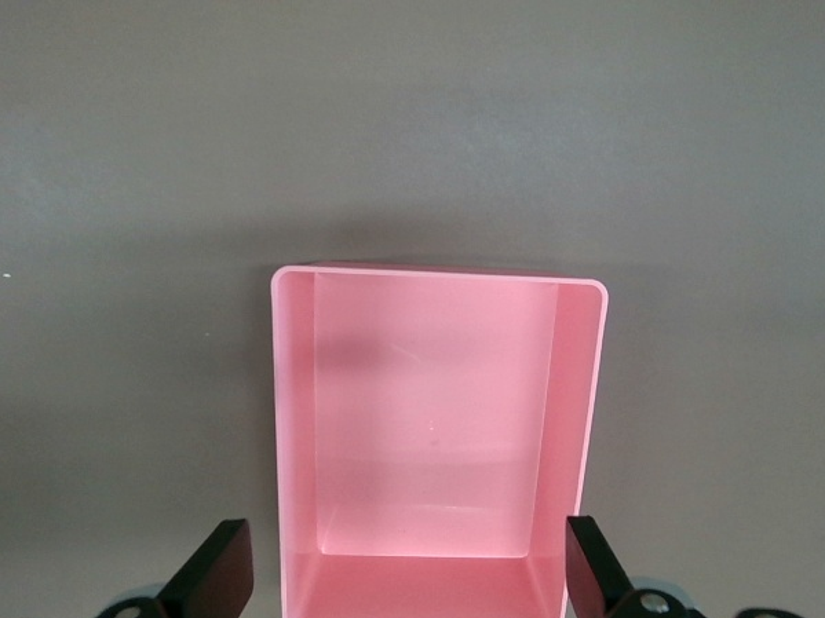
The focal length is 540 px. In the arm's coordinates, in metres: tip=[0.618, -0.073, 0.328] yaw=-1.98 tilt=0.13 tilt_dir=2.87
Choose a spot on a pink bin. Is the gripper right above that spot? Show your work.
Pink bin: at (435, 388)
Spot straight below the gripper: (421, 311)
Offset right in the image ~ 0.011 m
Offset up in the image ~ -0.076 m
Image right, in the arm's axes = (cos(yaw), sin(yaw)) = (cos(-1.98), sin(-1.98)) = (-0.398, -0.917)
Image up, in the arm's axes = (-sin(yaw), cos(yaw)) = (0.917, -0.398)
Move = offset right * image right + offset up * image up = 0.011 * (-0.398, -0.917) + (-0.076) * (0.917, -0.398) = (-0.074, 0.020) m
New position = tip + move = (0.618, -0.073) + (-0.074, 0.020) = (0.544, -0.053) m
Distance to move = sqrt((-0.074)**2 + 0.020**2) = 0.077 m
Lined up (within 0.02 m)? 0.077 >= 0.02, so no
